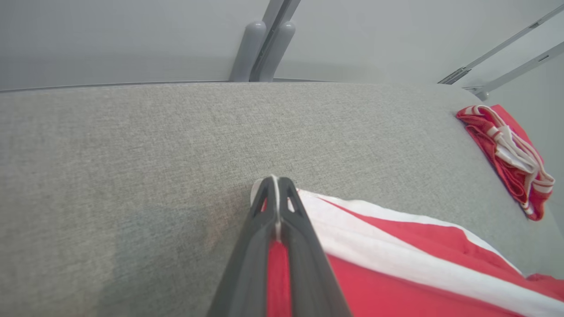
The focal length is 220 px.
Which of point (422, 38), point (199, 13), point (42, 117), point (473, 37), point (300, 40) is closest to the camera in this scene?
point (42, 117)

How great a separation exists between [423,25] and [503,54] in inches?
24.02

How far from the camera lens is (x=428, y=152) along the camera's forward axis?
0.788ft

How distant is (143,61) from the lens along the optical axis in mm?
347

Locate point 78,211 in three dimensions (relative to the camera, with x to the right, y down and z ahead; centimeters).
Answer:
(-9.7, 2.7, 10.1)

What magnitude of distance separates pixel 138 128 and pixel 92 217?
0.054 meters

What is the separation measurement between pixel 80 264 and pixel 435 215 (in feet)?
0.826

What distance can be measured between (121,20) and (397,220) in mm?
391

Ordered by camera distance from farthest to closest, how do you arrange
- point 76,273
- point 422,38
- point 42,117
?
1. point 422,38
2. point 42,117
3. point 76,273

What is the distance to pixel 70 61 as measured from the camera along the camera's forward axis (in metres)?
0.297

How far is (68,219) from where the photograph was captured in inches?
3.84

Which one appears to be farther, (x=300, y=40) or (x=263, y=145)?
(x=300, y=40)

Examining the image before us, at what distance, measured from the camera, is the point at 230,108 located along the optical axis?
0.540 feet

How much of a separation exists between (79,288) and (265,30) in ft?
1.341

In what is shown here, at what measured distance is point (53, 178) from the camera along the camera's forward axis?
10.2 cm

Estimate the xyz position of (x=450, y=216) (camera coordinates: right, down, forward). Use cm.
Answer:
(16.0, 5.9, 20.2)

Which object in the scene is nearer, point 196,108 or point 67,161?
point 67,161

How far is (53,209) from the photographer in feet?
0.317

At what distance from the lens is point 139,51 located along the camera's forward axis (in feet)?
1.080

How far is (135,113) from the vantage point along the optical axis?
13.4 centimetres

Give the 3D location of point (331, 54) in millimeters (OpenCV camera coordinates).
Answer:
(122, -243, 531)

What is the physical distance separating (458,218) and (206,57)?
428 millimetres
